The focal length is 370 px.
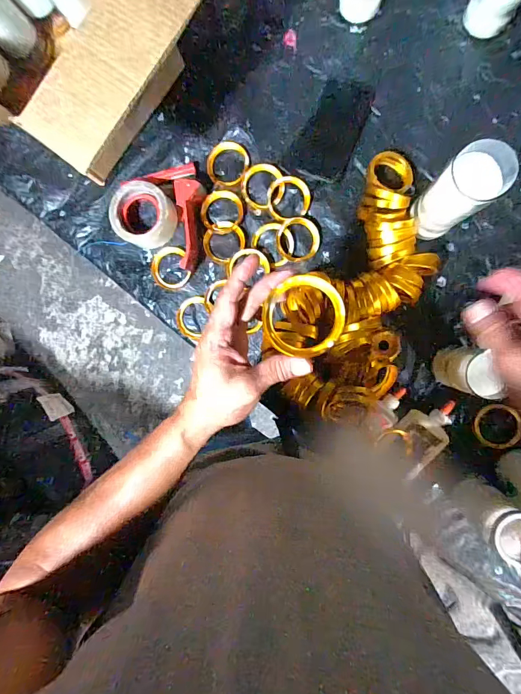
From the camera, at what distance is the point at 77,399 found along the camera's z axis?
139.8cm

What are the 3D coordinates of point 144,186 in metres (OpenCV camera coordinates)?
(-0.188, -0.262, 0.599)

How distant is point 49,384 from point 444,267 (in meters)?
1.396

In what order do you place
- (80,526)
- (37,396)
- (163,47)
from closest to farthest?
(80,526) < (163,47) < (37,396)

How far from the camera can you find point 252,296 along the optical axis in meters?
0.332

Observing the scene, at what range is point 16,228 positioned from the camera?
1390mm

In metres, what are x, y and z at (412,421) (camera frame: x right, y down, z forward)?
(0.245, 0.121, 0.593)

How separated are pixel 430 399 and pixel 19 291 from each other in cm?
149.4

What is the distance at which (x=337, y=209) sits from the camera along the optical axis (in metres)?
0.609

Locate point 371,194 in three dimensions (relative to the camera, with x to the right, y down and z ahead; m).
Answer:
(0.169, -0.232, 0.560)

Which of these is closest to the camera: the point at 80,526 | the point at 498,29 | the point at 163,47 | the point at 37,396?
the point at 80,526

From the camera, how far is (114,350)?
1406 millimetres

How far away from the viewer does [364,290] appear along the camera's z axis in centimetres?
55.6

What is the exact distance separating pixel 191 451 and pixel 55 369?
1286 millimetres

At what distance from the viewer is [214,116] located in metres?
0.626

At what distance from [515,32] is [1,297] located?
1.664 meters

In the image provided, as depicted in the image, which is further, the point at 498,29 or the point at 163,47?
the point at 498,29

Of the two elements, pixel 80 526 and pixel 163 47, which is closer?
pixel 80 526

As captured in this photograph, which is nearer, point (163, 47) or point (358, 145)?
point (163, 47)

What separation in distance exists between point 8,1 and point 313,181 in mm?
544

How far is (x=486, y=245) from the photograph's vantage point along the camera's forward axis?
0.590 metres

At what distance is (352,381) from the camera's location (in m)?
0.580

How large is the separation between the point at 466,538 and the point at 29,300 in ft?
5.113
